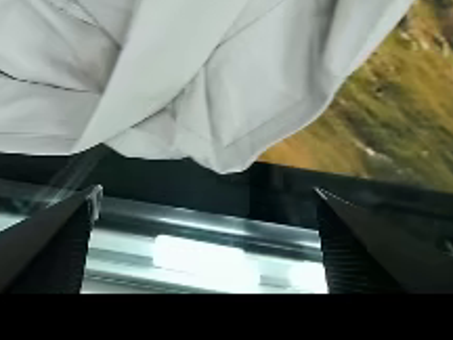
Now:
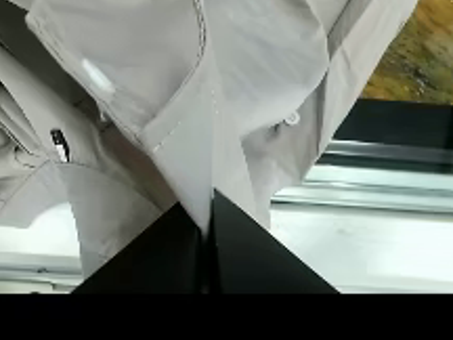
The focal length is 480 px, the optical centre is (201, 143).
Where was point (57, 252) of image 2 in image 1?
out of view
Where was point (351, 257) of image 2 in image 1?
out of view
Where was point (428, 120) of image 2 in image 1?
[434, 211]
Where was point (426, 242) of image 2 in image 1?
out of view
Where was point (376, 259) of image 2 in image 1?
out of view
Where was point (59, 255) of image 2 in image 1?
out of view
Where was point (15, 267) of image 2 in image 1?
out of view
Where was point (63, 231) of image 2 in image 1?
out of view
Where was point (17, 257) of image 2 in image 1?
out of view
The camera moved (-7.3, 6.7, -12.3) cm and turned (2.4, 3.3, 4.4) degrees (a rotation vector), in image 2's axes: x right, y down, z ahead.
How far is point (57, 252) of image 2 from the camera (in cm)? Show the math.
Same point in image 1: out of view, so can't triangulate
Depth ≈ 47.7 cm
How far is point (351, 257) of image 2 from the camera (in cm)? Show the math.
Same point in image 1: out of view, so can't triangulate
Depth ≈ 47.5 cm
